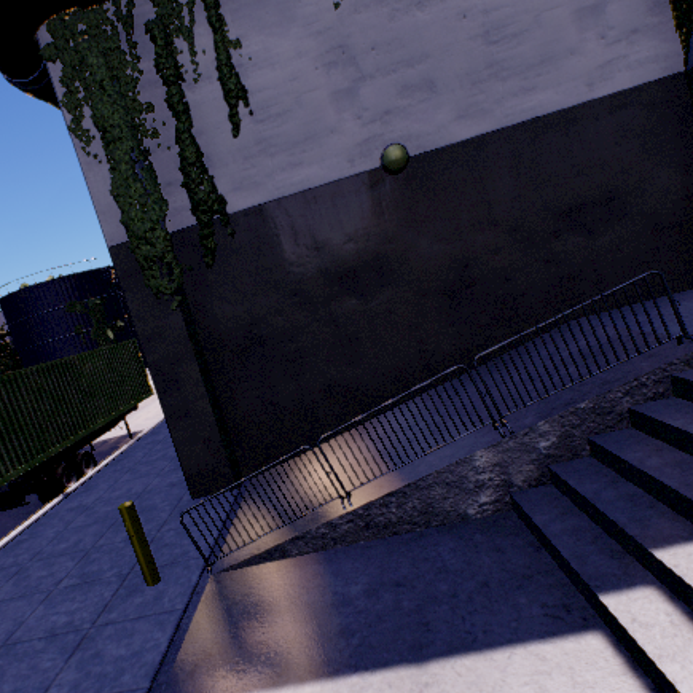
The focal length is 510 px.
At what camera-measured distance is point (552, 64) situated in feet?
30.5

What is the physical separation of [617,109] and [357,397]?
6.41 metres

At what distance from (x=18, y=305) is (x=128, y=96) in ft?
183

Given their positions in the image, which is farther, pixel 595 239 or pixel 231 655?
pixel 595 239

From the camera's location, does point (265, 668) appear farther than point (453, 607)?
No

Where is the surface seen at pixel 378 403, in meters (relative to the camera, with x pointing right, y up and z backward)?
(0.55, -1.14, -9.83)

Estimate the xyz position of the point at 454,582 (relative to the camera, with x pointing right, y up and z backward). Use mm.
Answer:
(1099, -2467, -5237)

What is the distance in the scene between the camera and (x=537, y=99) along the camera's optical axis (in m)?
9.34

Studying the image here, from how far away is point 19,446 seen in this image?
37.5ft

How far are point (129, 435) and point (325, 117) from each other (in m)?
13.7

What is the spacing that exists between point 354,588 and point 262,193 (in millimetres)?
6832

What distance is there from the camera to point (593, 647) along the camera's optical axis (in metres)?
4.05

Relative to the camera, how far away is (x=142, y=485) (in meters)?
11.2

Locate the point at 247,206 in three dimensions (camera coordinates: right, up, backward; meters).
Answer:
(-1.84, 2.48, -9.34)

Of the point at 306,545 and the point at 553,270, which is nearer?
the point at 306,545

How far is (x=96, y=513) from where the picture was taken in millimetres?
9921

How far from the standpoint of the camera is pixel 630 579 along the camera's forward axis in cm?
443

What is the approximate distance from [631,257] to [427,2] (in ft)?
17.9

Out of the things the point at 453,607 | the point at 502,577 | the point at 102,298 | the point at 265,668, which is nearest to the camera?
the point at 265,668

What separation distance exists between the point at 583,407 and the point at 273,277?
5583mm

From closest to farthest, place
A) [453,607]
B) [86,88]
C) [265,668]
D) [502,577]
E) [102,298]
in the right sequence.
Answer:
[265,668], [453,607], [502,577], [86,88], [102,298]

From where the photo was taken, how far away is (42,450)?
1223cm

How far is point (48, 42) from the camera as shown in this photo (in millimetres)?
8444
